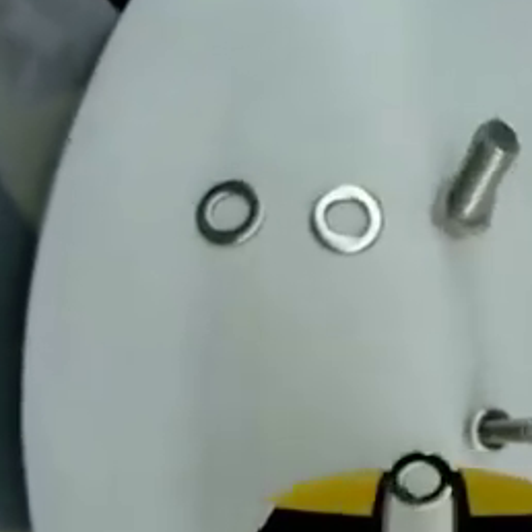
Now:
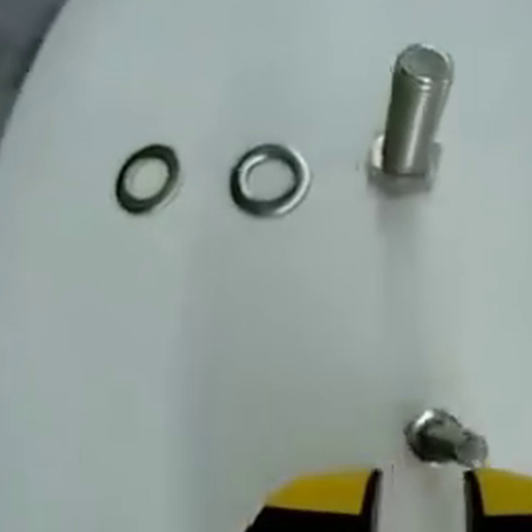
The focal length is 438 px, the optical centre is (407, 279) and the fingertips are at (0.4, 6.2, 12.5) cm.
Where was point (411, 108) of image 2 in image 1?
[482, 170]
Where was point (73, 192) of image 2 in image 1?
[148, 220]
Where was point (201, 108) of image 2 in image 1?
[260, 144]
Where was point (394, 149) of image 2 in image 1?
[460, 198]
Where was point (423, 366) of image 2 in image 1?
[480, 378]
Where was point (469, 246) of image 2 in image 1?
[517, 278]
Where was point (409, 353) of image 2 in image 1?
[469, 368]
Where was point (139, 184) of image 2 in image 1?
[220, 216]
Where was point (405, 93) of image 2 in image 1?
[479, 159]
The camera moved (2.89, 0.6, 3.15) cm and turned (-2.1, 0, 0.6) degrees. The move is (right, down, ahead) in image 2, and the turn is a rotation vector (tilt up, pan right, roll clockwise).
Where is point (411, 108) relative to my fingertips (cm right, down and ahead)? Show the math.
In image 1: (482, 170)
Lens distortion: small
With the camera's turn undone = (482, 170) rotated by (2.1, 0, -0.6) degrees = (482, 152)
Disparity in x = 482 − 411 = 71 px
Pixels from centre = 482 − 407 = 75 px
Depth = (focal length × move right − pixels from centre × move ahead) / disparity = (438 × 2.89 − 75 × 3.15) / 71 = (1265.82 − 236.25) / 71 = 1029.57 / 71 = 14.5 cm
Right of the camera ≈ 0.1 cm
Down from the camera ≈ -6.0 cm
Offset = (right, down, depth) − fingertips = (0.1, -6.0, 14.5) − (0.4, 6.2, 12.5) = (-0.3, -12.2, 2.0) cm
Between the fingers? no
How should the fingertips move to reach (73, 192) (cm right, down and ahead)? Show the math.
In image 1: (148, 220)
Lens distortion: too large to triangulate
Estimated depth ≈ 16.7 cm
Right of the camera ≈ -16.5 cm
Down from the camera ≈ -4.3 cm
Offset = (right, down, depth) − fingertips = (-16.5, -4.3, 16.7) − (0.4, 6.2, 12.5) = (-16.9, -10.5, 4.2) cm
Between the fingers? no
